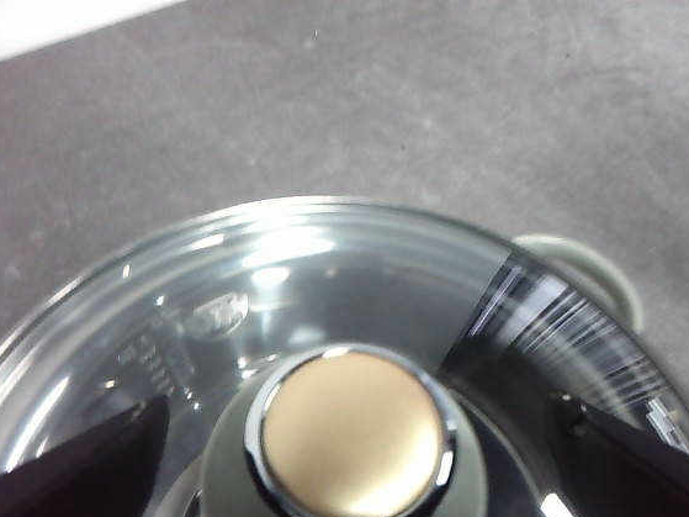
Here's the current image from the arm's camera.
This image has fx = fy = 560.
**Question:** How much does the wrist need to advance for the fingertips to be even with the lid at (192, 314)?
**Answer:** Only counting the approach direction, the lid at (192, 314) is forward of the fingertip plane by 8.9 cm.

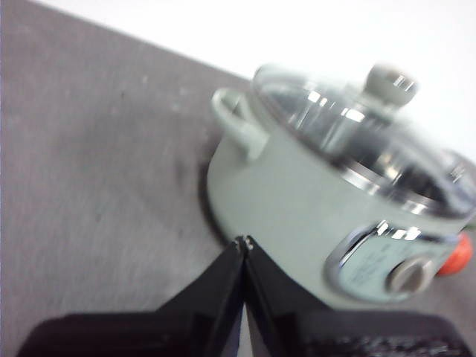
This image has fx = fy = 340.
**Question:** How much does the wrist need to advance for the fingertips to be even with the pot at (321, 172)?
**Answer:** Only counting the approach direction, the pot at (321, 172) is forward of the fingertip plane by 11.3 cm.

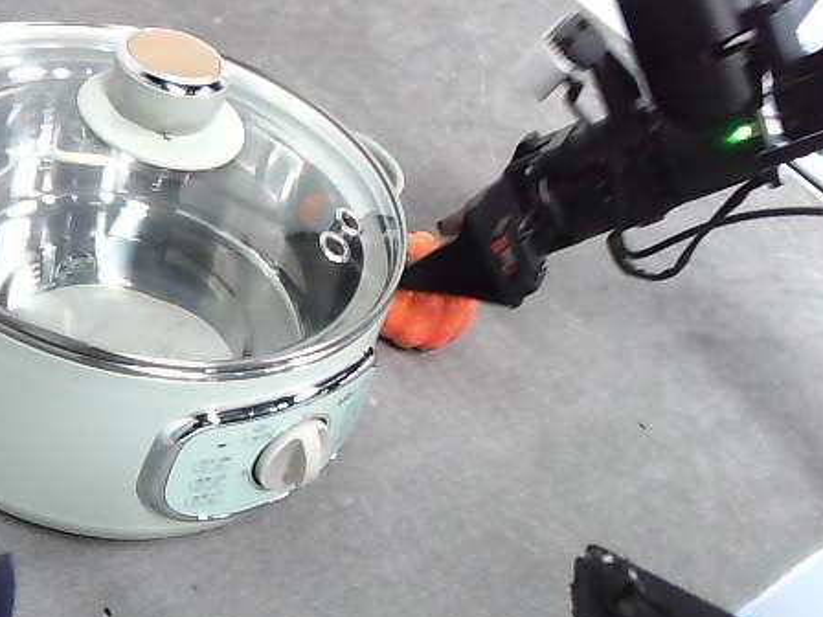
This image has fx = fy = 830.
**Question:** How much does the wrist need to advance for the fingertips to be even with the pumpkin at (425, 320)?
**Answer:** Only counting the approach direction, the pumpkin at (425, 320) is forward of the fingertip plane by 41.0 cm.

